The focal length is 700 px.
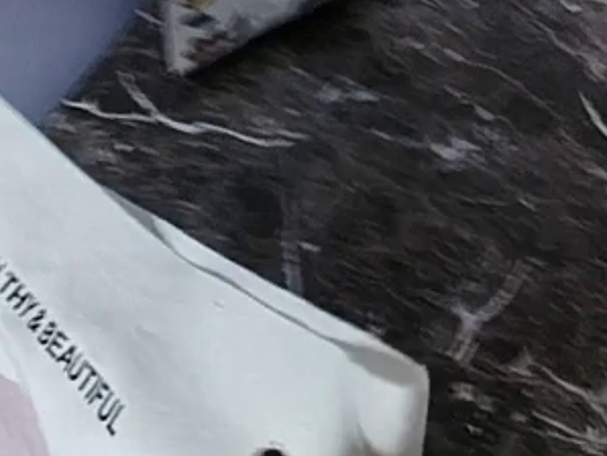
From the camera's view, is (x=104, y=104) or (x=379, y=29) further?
(x=104, y=104)

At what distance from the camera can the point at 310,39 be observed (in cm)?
55.9

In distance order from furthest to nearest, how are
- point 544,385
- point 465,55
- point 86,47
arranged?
point 86,47, point 465,55, point 544,385

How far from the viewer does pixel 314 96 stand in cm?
52.7

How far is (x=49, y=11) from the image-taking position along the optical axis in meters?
0.67

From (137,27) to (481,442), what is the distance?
0.53m

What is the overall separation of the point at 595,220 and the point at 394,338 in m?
0.14

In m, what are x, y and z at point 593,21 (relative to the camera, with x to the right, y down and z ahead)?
(0.205, -0.144, 0.448)

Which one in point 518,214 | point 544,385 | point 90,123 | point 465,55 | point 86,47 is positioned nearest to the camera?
point 544,385

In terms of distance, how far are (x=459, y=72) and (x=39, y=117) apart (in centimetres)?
46.1

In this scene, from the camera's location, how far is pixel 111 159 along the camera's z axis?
0.59 metres

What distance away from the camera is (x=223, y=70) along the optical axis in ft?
1.93

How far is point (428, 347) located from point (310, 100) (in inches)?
8.72

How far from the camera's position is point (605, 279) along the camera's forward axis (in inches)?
14.43

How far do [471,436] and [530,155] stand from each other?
18.0cm

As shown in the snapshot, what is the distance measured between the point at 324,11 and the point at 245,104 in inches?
4.21

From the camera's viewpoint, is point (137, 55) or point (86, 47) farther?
point (86, 47)

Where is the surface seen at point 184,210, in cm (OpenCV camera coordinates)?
(-9.1, -1.2, 52.8)

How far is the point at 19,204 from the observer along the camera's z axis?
0.22 metres

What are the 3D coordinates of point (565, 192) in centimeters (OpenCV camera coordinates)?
(15.8, -2.0, 40.1)

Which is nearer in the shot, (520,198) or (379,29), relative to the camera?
(520,198)

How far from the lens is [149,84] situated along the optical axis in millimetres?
625

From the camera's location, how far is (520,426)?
0.35 m
